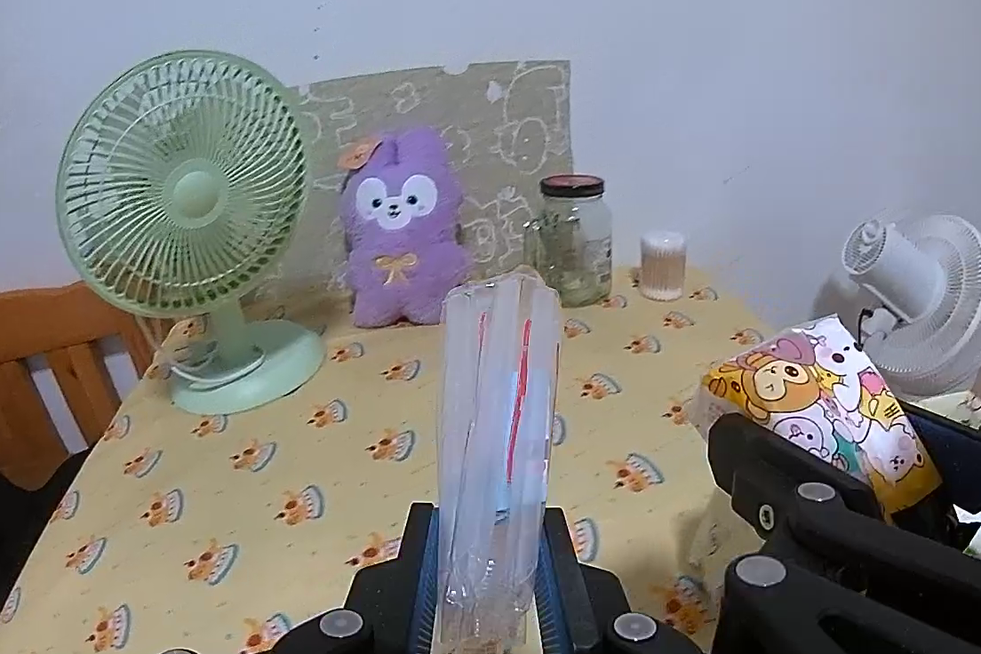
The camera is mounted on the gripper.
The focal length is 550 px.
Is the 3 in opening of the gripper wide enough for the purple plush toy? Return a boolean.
False
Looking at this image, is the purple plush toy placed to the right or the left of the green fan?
right
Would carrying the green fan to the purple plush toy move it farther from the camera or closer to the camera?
farther
